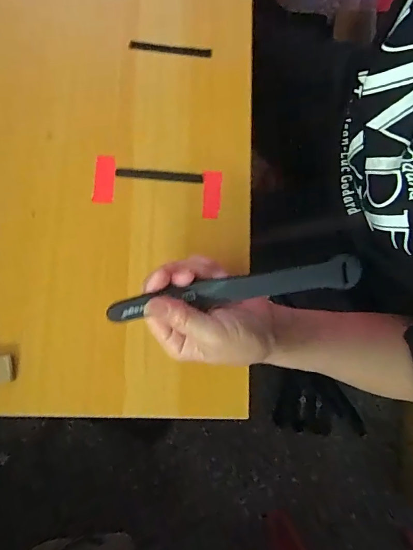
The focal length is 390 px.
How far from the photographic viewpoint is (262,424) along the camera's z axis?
2.959 ft

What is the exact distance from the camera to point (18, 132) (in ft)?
1.263

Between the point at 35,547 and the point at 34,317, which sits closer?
the point at 34,317

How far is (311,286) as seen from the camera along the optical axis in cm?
31.2

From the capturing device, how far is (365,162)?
14.73 inches

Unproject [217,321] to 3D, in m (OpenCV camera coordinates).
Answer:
(0.008, 0.035, 0.294)

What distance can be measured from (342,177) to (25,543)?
91.2 cm

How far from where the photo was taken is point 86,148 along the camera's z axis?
39.1 centimetres

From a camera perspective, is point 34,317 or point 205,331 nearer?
point 205,331

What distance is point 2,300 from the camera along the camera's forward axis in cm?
35.7

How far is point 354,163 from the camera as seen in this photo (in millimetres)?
400

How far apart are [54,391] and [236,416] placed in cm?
15.9

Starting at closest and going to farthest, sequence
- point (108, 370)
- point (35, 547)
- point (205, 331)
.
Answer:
1. point (205, 331)
2. point (108, 370)
3. point (35, 547)

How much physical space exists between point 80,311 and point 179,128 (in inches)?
8.16

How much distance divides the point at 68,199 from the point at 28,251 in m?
0.062

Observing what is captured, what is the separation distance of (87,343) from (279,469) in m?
0.681

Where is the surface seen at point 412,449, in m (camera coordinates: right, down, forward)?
(0.428, 0.363, 0.811)

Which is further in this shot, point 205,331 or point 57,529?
point 57,529

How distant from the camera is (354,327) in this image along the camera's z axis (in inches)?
14.99

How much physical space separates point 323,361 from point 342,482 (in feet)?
2.110

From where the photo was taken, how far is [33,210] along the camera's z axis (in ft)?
1.238

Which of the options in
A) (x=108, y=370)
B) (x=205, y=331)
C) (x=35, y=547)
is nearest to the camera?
(x=205, y=331)

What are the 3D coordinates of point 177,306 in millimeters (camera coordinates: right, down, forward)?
(-21, 23, 288)
